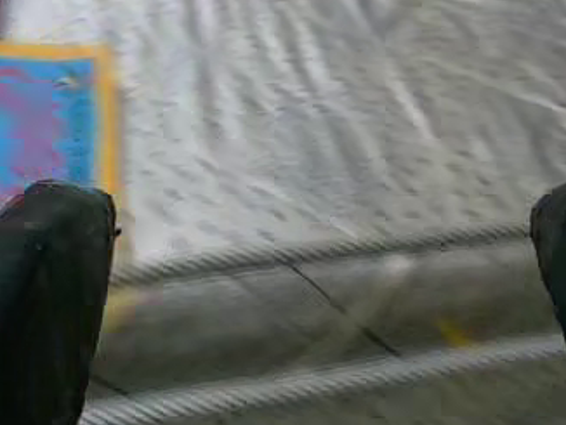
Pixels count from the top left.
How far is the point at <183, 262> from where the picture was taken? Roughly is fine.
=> 0.36 meters.
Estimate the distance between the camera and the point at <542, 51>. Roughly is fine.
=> 0.56 meters.
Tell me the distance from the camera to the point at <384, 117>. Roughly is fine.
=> 0.47 meters.
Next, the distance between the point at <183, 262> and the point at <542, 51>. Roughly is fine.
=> 0.36 meters.
